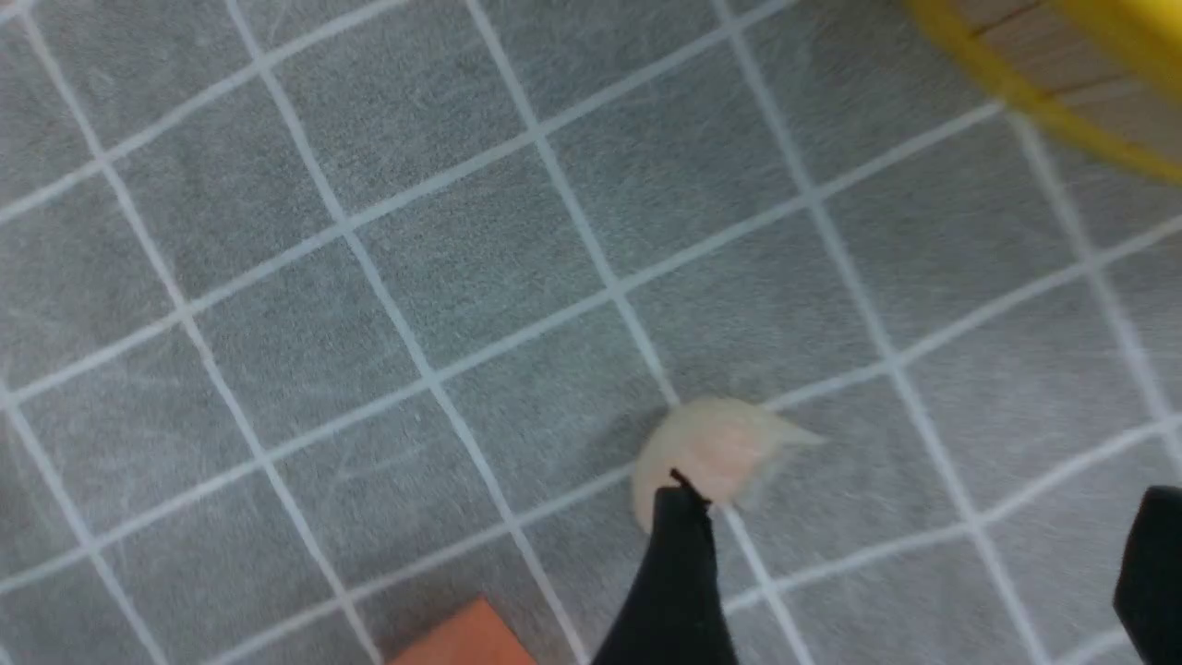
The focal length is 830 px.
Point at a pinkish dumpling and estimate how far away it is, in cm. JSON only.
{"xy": [726, 442], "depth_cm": 18.7}
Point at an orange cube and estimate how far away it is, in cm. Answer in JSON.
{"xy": [465, 637], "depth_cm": 18.8}
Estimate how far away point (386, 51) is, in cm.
18.4
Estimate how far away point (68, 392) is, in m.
0.202
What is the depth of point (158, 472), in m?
0.204
